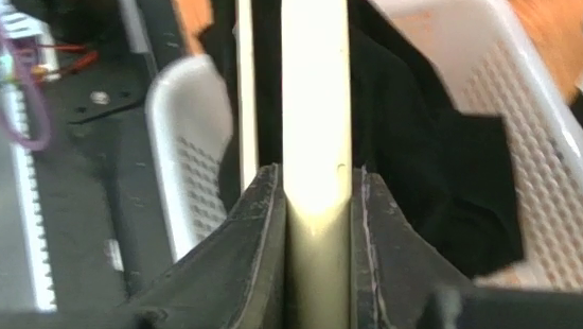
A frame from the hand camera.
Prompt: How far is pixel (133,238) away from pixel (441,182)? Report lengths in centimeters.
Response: Around 25 cm, point to point.

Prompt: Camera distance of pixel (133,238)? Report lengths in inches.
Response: Somewhere near 22 in.

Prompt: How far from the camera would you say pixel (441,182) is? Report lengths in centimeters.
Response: Roughly 46 cm.

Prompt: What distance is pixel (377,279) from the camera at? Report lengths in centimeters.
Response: The depth is 9 cm.

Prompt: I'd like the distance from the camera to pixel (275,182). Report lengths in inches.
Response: It's about 5 in away.

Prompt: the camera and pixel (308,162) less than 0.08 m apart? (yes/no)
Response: no

